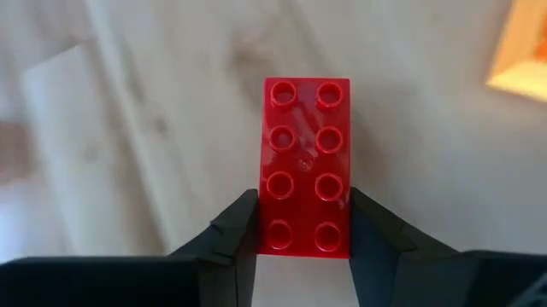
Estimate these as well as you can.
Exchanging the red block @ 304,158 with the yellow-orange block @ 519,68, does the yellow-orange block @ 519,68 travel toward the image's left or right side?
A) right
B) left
B) left
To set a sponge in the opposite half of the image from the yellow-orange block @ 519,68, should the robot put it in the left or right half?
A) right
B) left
B) left
